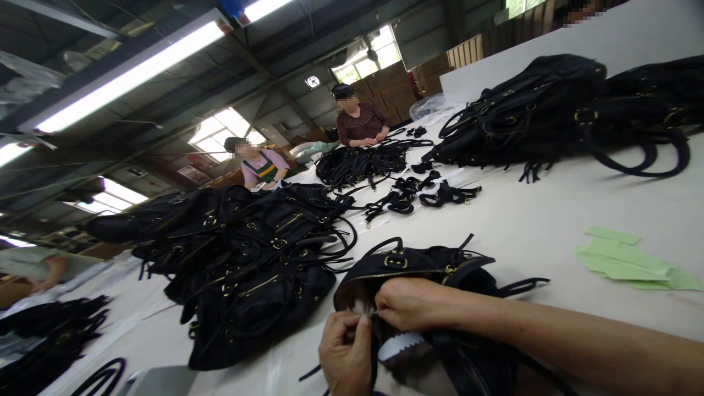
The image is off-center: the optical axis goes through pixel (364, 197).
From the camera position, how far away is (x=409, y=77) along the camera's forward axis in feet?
12.107

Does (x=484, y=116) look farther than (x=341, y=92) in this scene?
No

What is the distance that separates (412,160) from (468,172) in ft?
1.097

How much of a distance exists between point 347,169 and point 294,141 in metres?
7.455

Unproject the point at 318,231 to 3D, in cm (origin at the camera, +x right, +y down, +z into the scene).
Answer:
(-15.5, 14.9, 57.6)

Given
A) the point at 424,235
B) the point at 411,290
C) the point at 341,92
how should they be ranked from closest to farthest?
the point at 411,290
the point at 424,235
the point at 341,92

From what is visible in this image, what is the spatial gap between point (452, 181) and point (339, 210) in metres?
0.431

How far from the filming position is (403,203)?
1.784ft

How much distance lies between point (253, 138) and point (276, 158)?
739.5cm

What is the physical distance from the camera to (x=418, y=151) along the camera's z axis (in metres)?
0.982

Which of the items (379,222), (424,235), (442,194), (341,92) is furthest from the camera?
(341,92)

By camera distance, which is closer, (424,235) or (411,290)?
(411,290)

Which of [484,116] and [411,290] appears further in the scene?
[484,116]

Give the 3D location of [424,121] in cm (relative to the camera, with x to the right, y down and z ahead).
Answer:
(46.9, -78.3, 133.8)

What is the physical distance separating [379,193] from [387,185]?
0.082 m

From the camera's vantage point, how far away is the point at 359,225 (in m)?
0.588

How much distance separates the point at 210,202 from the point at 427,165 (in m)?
0.845

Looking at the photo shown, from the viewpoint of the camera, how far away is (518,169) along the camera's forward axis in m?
0.514

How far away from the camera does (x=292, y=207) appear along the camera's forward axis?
24.28 inches

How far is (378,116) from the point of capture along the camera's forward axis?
154.5 centimetres

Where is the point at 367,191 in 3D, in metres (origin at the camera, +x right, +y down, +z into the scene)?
(0.013, -0.036, 0.783)

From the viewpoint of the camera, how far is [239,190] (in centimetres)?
61.3

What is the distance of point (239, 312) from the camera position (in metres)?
0.400
